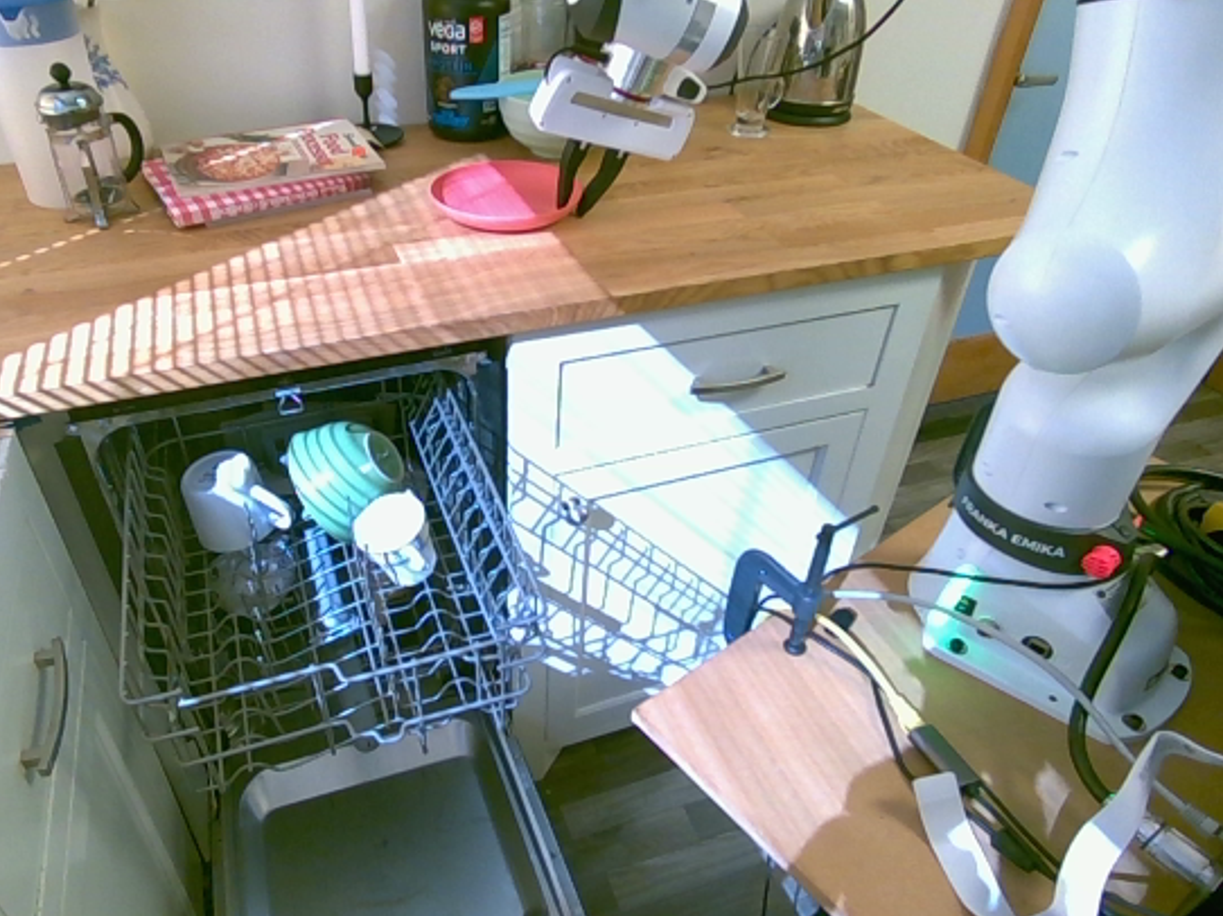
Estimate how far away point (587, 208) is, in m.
1.12
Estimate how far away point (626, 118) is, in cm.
102.6
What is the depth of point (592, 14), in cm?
83.6
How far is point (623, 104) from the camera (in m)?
1.02
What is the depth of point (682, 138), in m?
1.06
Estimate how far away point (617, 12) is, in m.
0.83
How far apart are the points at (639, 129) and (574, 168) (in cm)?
8.7
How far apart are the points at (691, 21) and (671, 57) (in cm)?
4.1
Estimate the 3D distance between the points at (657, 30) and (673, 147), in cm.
23.4
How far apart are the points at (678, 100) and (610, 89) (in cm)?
8.5
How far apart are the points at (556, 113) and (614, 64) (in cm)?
8.1
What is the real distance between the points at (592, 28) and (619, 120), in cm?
18.5
